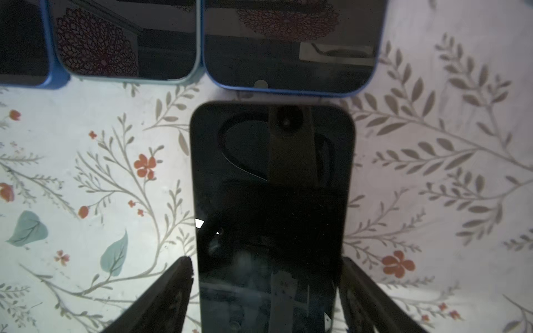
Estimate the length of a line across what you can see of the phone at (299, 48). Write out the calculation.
Real size ≈ 7.0 cm
Opposite edges: (203, 48), (378, 48)
Size in pixels = 378 − 203 = 175 px
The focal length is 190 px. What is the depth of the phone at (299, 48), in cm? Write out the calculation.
Depth = focal length × real size / size in pixels = 190 × 7.0 / 175 = 7.6 cm
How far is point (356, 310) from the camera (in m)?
0.08
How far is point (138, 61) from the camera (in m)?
0.08
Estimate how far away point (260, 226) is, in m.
0.09
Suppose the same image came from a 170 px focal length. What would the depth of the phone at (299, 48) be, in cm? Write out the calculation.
Depth = focal length × real size / size in pixels = 170 × 7.0 / 175 = 6.8 cm
